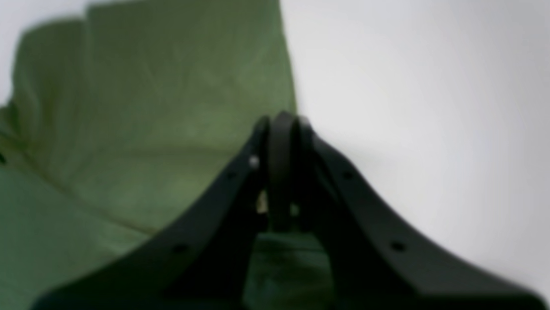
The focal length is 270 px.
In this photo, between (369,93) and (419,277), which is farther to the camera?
(369,93)

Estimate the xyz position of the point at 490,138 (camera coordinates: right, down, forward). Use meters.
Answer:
(0.121, -0.009, 0.144)

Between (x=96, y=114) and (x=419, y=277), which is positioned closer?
(x=419, y=277)

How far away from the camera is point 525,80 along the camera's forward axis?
14.4 cm

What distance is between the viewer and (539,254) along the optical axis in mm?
130

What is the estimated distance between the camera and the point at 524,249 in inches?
5.19

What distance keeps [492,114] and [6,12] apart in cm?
34.7

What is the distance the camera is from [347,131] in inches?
6.28

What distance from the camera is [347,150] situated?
157mm

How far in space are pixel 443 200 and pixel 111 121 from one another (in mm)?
199

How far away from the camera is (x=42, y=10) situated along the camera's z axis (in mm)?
210

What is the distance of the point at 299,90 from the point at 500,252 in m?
0.139

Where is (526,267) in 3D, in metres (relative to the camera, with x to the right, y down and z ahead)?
(0.128, 0.057, 0.130)

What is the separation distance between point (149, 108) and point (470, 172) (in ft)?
0.621

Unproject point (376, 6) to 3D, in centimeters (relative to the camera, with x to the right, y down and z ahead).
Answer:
(6.4, -9.3, 16.5)

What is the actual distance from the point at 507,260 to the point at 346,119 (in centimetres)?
11.1

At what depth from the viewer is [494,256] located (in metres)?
0.133

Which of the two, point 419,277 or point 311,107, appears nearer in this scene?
point 419,277

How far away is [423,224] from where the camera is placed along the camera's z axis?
0.142m

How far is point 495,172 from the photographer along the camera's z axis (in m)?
0.141

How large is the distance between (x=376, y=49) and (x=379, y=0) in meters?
0.032
